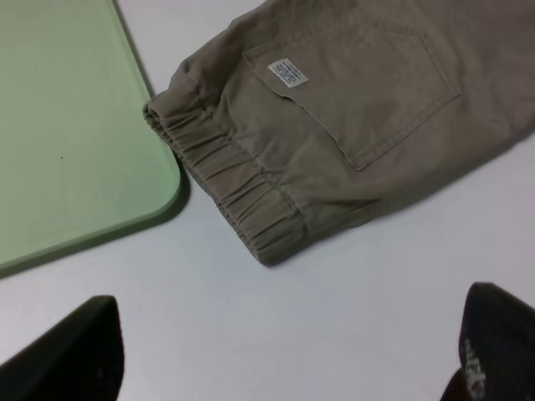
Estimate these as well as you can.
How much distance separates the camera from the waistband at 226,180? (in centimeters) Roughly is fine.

38 cm

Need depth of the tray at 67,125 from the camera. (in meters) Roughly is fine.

0.44 m

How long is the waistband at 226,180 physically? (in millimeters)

163 mm

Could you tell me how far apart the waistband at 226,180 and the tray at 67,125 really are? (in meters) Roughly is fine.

0.16 m

